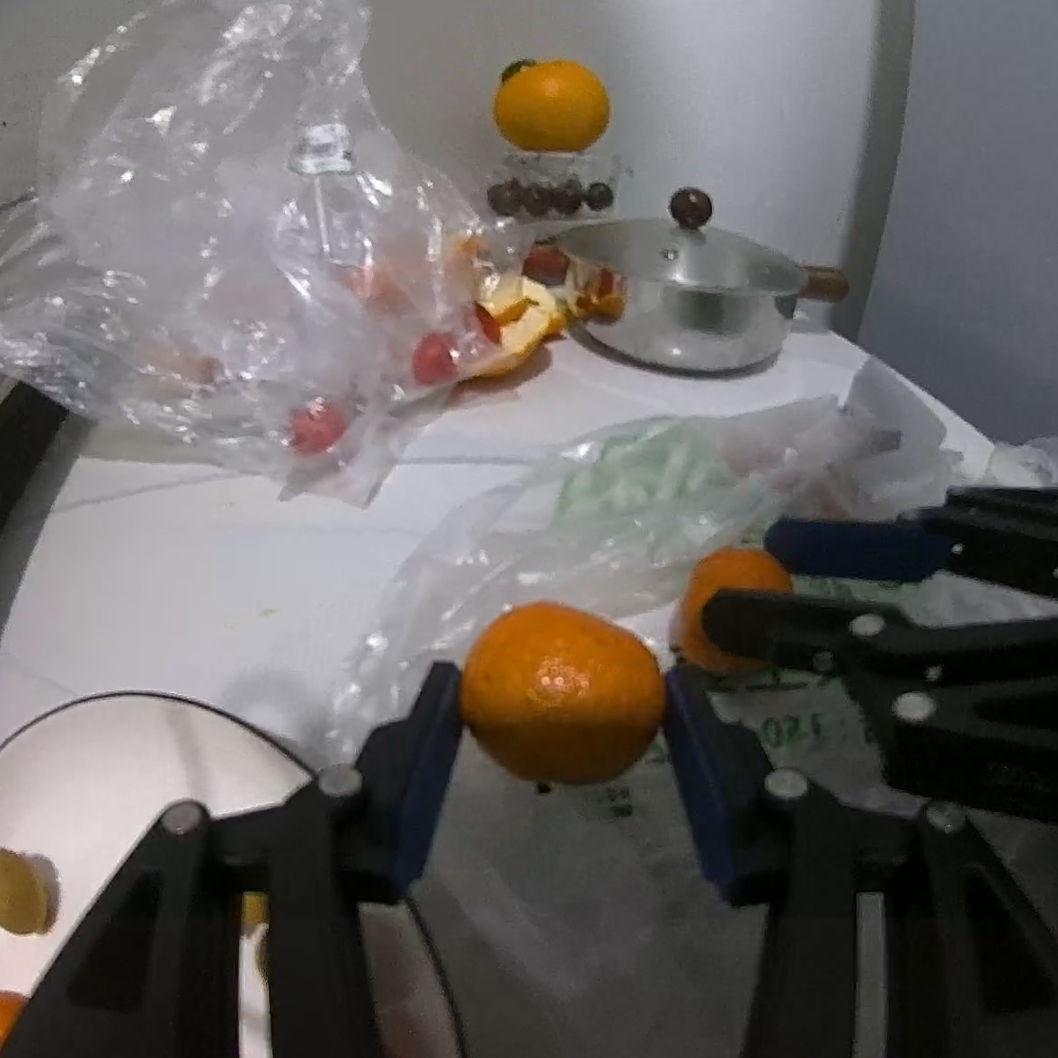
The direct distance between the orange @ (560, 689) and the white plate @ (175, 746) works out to 109 mm.
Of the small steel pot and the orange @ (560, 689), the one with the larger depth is the small steel pot.
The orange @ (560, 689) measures 42 mm across.
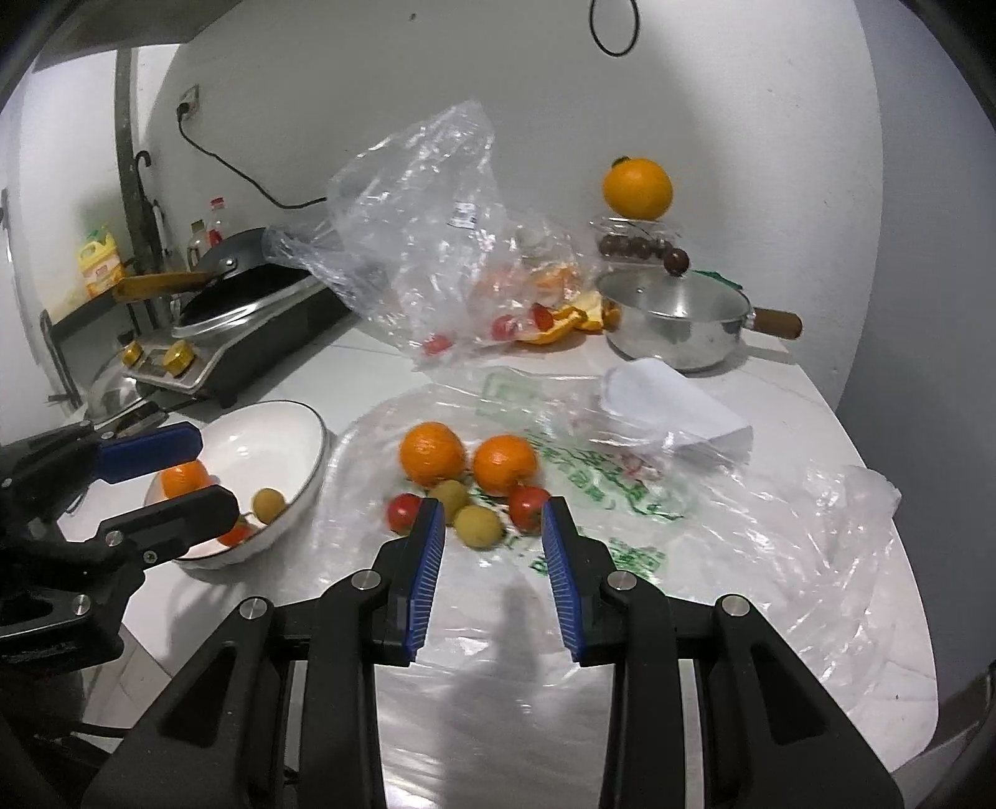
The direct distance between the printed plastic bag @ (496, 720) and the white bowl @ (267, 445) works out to 280 mm.
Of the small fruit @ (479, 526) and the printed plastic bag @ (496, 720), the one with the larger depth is the small fruit.
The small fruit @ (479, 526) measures 25 mm across.
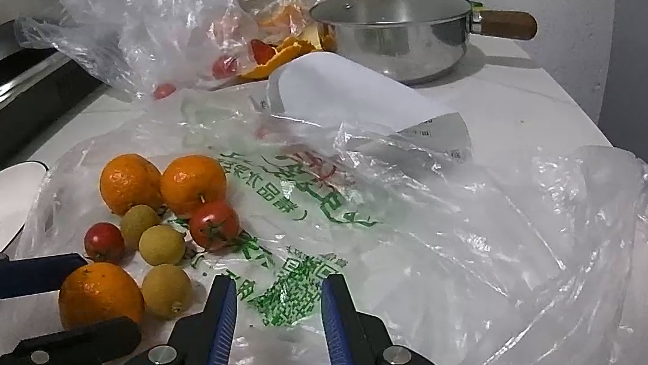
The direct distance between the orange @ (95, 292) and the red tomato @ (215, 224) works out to 71 mm.
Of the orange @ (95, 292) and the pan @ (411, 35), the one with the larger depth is the pan.
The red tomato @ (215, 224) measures 26 mm across.
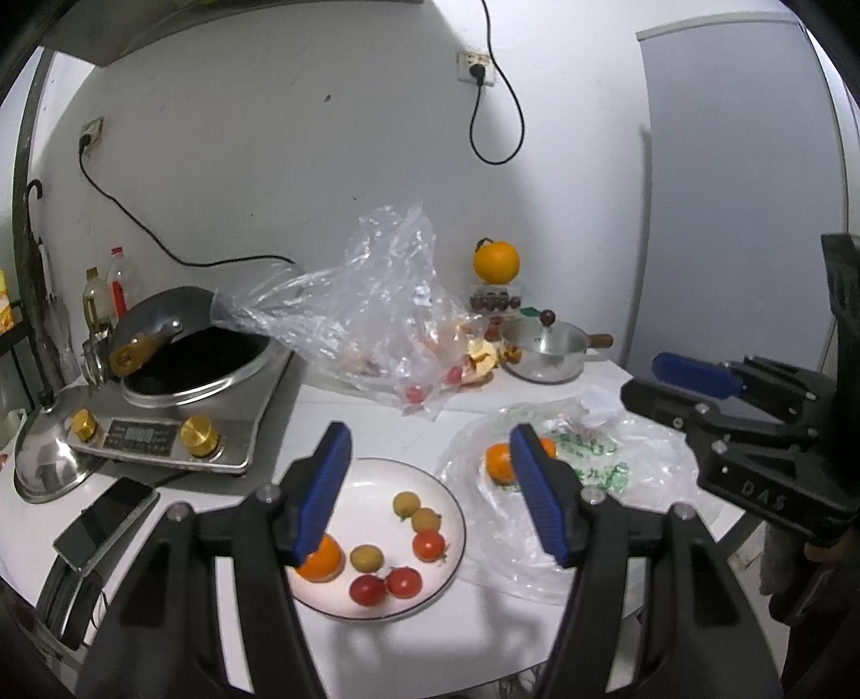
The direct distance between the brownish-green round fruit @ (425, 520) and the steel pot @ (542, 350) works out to 338 mm.
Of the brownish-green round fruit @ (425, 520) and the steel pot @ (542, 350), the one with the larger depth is the steel pot.
